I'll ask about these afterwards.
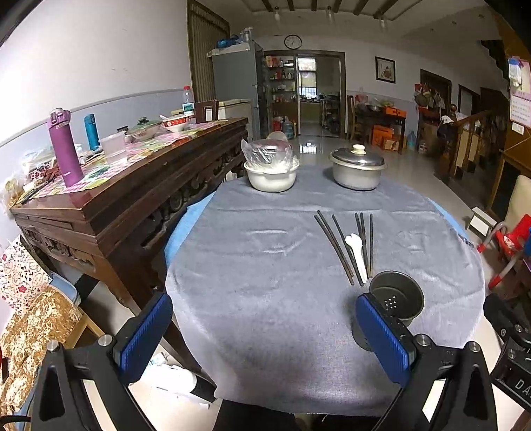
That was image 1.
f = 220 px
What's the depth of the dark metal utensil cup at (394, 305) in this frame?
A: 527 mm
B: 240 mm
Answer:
B
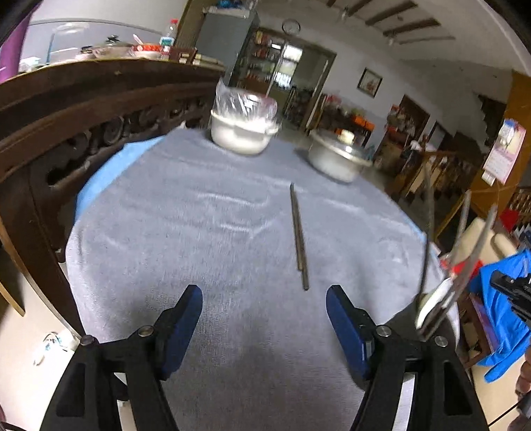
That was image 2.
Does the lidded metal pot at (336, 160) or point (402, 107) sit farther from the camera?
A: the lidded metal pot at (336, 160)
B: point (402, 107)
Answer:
B
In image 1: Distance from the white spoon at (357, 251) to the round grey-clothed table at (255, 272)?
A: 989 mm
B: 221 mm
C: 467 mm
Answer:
B
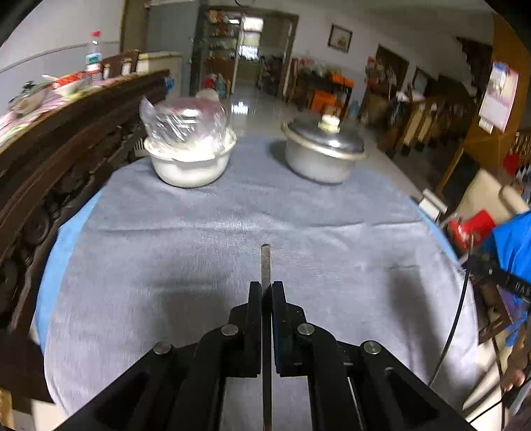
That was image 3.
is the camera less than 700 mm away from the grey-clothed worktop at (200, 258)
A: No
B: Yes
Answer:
B
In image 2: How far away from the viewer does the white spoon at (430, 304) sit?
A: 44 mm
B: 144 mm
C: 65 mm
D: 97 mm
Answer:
B
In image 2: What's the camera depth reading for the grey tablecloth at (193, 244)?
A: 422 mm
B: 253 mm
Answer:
B
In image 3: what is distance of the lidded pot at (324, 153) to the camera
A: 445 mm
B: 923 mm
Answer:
A
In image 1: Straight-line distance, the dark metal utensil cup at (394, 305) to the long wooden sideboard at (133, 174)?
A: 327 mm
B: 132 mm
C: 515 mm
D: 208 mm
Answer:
C
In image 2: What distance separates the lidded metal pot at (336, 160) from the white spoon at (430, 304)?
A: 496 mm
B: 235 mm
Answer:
A
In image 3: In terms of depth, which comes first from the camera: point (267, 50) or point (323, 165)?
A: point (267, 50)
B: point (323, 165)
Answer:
B
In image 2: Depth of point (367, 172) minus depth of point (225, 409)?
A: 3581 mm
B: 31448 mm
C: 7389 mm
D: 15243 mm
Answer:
A
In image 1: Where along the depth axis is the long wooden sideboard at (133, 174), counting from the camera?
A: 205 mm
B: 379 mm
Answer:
B
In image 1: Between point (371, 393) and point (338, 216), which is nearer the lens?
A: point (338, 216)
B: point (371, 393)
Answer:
B
